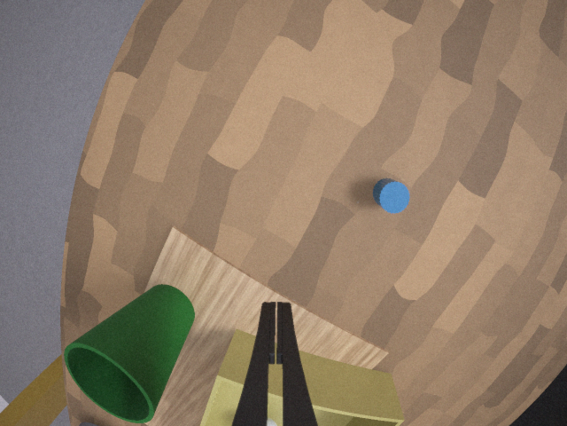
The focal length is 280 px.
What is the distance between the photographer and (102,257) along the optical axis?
0.215 meters

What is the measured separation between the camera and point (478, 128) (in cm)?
16.3

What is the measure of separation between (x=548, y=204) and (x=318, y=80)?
0.219 meters

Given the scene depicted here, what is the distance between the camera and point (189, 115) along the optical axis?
7.12 inches

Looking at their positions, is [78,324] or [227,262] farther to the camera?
[78,324]

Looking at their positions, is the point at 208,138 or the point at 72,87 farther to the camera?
the point at 72,87

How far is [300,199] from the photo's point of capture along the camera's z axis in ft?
0.614

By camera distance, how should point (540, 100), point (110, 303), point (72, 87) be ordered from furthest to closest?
point (72, 87)
point (110, 303)
point (540, 100)

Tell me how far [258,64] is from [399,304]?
20.1cm

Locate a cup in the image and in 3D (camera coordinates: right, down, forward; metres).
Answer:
(135, 351), at (-0.081, 0.076, 0.129)

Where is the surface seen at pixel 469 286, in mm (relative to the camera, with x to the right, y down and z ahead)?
(150, 59, 190)

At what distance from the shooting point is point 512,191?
170 millimetres

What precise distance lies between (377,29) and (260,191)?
0.138 m

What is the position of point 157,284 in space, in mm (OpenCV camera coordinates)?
(-103, 58, 211)

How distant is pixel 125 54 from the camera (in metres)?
0.173

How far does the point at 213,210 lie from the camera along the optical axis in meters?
0.195

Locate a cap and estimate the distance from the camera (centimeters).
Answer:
[391,195], 16.2 centimeters

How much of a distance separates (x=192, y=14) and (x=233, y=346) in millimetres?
245

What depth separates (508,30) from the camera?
0.460 feet
